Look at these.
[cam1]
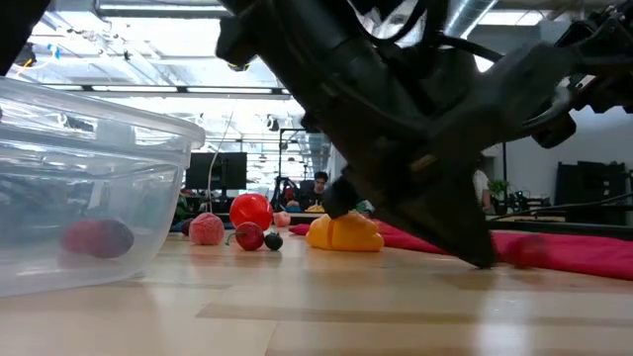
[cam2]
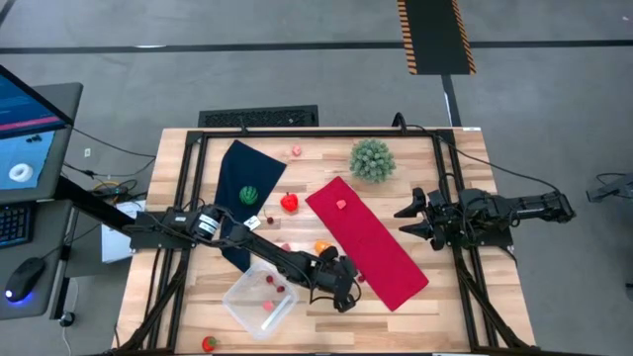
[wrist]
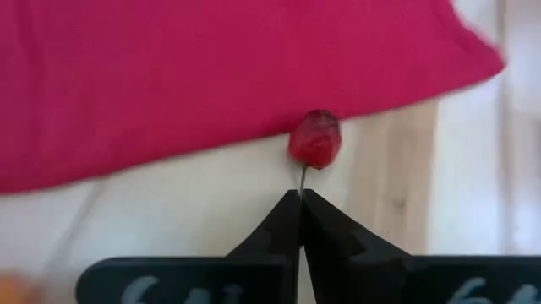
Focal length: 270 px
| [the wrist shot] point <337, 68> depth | 12.6 cm |
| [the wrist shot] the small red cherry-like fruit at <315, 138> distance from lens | 10.1 cm |
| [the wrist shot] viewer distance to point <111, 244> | 9.0 cm |
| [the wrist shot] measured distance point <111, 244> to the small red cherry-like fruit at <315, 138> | 7.9 cm |
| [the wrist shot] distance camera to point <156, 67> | 11.1 cm |
